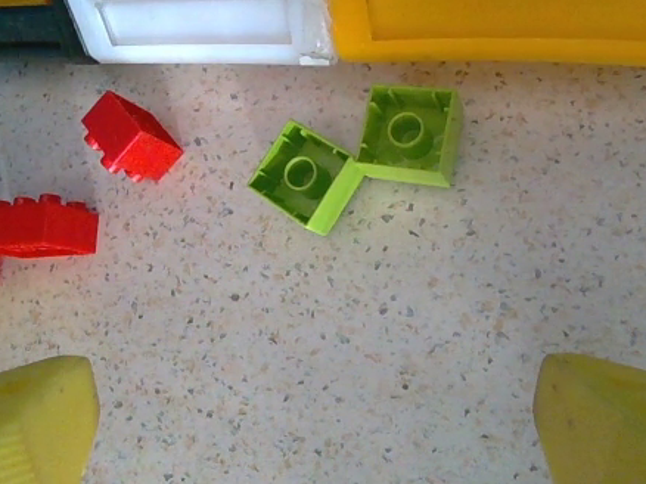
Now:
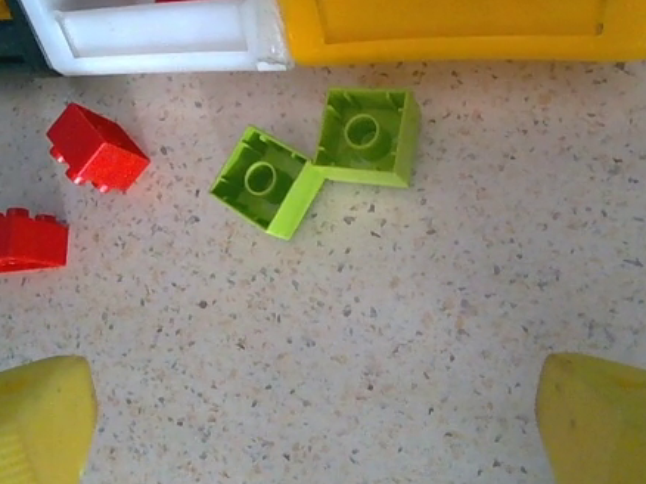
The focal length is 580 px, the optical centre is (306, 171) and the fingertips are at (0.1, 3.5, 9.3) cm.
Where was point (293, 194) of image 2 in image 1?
[334, 190]
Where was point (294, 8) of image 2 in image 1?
[342, 3]
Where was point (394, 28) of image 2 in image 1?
[444, 27]
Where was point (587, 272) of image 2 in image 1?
[631, 279]
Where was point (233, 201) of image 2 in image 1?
[271, 195]
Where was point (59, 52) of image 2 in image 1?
[97, 39]
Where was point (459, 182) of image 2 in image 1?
[501, 184]
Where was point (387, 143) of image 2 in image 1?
[429, 143]
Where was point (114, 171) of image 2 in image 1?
[148, 161]
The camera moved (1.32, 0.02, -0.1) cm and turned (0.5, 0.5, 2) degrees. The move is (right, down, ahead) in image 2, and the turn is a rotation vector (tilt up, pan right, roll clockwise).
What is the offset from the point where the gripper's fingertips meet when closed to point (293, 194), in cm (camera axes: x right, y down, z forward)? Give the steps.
Same point in image 1: (334, 190)
Lens distortion: small
Corrected for the turn = (334, 190) rotated by (-0.5, -0.5, -2) degrees = (330, 194)
Parallax in x = 330 − 293 = 37 px
Pixels from centre = 330 − 306 = 24 px
Depth = (focal length × move right − pixels from centre × move ahead) ÷ parallax = (580 × 1.32 − 24 × (-0.1)) ÷ 37 = (765.6 − (-2.4)) ÷ 37 = 768 ÷ 37 = 20.8 cm
Right of the camera = (x − centre x) × depth ÷ focal length = (293 − 306) × 20.8 ÷ 580 = -0.5 cm
Down from the camera = (y − centre y) × depth ÷ focal length = (194 − 171) × 20.8 ÷ 580 = 0.8 cm
From the fingertips = (right, down, depth) − fingertips = (-0.5, 0.8, 20.8) − (0.1, 3.5, 9.3) = (-0.6, -2.7, 11.5) cm
Between the fingers? no
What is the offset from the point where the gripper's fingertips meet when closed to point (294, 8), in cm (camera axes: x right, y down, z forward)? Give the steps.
Same point in image 1: (342, 3)
Lens distortion: small
Corrected for the turn = (342, 3) rotated by (-0.5, -0.5, -2) degrees = (331, 7)
Parallax in x = 331 − 294 = 37 px
Pixels from centre = 331 − 306 = 25 px
Depth = (focal length × move right − pixels from centre × move ahead) ÷ parallax = (580 × 1.32 − 25 × (-0.1)) ÷ 37 = (765.6 − (-2.5)) ÷ 37 = 768.1 ÷ 37 = 20.8 cm
Right of the camera = (x − centre x) × depth ÷ focal length = (294 − 306) × 20.8 ÷ 580 = -0.4 cm
Down from the camera = (y − centre y) × depth ÷ focal length = (8 − 171) × 20.8 ÷ 580 = -5.8 cm
From the fingertips = (right, down, depth) − fingertips = (-0.4, -5.8, 20.8) − (0.1, 3.5, 9.3) = (-0.5, -9.3, 11.5) cm
Between the fingers? no
